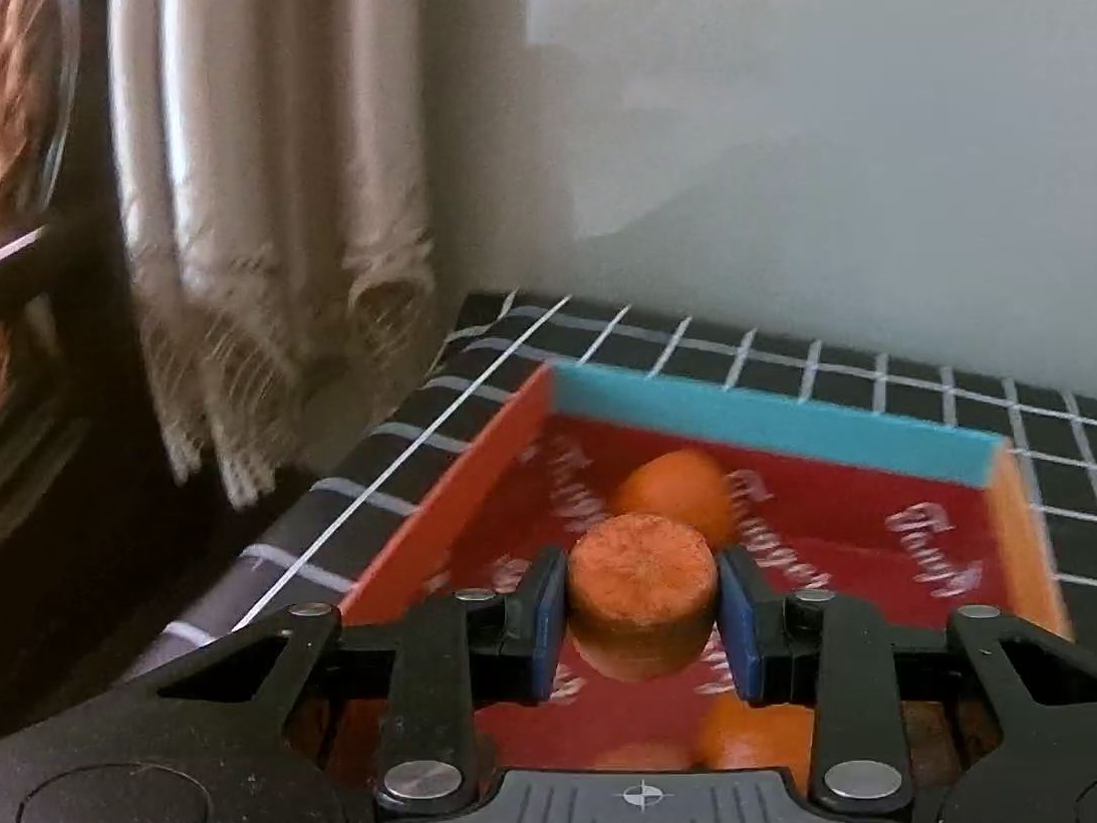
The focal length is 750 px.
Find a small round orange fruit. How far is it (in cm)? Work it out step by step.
Pixel: (686, 488)
Endpoints: (633, 471), (735, 511)
Apparent span = sqrt((735 - 633)**2 + (511 - 471)**2) = 110 px
True span ~ 3.6 cm
Distance = focal length * true span / apparent span = 750 * 3.6 / 110 = 24.5 cm
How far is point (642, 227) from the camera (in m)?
0.470
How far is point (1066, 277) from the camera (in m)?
0.394
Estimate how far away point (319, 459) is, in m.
0.512
